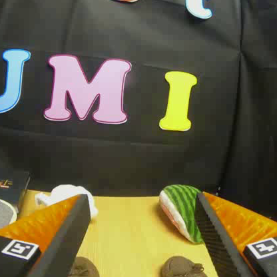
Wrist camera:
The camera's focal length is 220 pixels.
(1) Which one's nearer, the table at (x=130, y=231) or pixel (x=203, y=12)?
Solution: table at (x=130, y=231)
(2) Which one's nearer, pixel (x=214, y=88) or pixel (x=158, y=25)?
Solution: pixel (x=158, y=25)
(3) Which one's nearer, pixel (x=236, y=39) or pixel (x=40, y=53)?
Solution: pixel (x=40, y=53)
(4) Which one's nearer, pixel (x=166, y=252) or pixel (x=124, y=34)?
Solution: pixel (x=166, y=252)
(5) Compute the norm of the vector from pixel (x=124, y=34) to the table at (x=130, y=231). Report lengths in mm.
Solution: 901
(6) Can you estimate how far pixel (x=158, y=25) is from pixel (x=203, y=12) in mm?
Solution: 290
